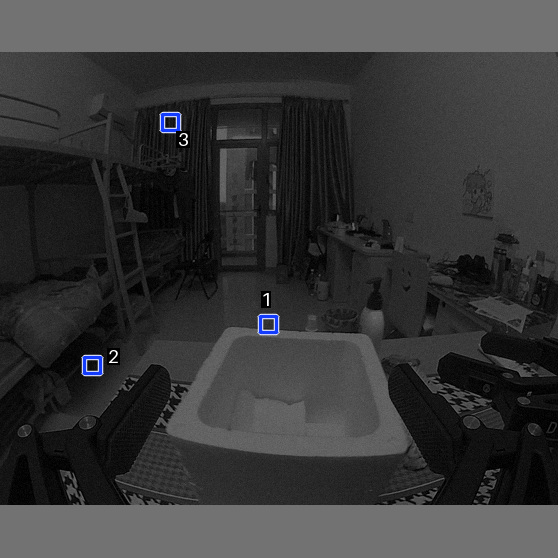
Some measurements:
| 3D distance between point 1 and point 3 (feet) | 11 |
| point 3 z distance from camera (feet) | 11 |
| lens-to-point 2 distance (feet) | 5 |
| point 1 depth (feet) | 8 |
